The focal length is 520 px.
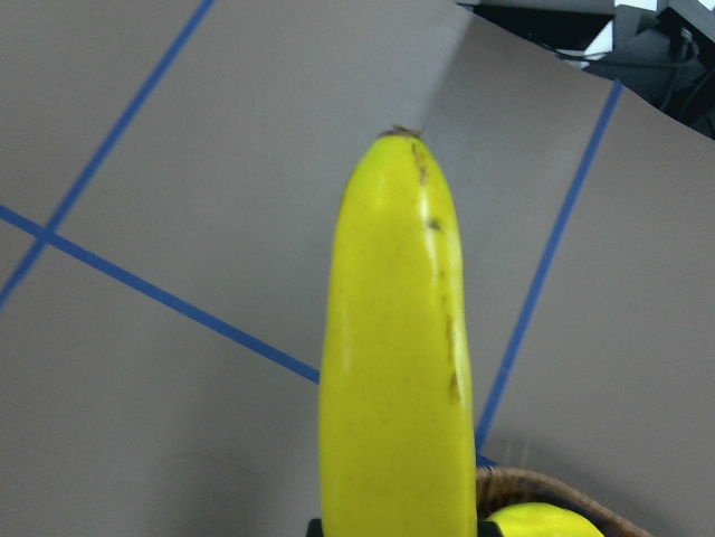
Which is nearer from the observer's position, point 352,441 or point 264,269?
point 352,441

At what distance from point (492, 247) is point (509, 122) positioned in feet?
0.430

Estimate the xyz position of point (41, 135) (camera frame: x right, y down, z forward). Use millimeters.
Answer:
(-269, -112, 438)

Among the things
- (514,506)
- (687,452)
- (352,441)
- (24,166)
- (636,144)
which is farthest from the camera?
(636,144)

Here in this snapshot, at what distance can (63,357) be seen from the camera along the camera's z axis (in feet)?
1.328

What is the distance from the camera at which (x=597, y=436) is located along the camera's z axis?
456 mm

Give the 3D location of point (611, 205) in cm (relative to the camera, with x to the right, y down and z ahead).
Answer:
(25.0, -6.0, 50.7)

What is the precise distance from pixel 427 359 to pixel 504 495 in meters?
0.322

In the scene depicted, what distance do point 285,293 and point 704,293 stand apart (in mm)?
405

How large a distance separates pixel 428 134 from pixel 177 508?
38.6 cm

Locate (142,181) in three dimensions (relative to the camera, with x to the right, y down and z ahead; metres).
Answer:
(-0.185, -0.073, 0.443)

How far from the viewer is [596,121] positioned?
525 mm

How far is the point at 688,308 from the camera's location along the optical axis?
49.6 cm

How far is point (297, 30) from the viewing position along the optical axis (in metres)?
0.495

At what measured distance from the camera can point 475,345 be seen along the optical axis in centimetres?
45.6

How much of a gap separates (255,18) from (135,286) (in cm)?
27.5

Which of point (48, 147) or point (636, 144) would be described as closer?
point (48, 147)

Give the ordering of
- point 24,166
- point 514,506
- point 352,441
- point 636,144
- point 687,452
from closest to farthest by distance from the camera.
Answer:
point 352,441, point 514,506, point 24,166, point 687,452, point 636,144

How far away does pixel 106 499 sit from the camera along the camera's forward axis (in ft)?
1.275

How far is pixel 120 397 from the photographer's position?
40.5cm

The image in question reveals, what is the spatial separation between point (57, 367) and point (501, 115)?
0.453 m

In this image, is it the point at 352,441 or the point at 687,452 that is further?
the point at 687,452

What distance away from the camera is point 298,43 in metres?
0.493
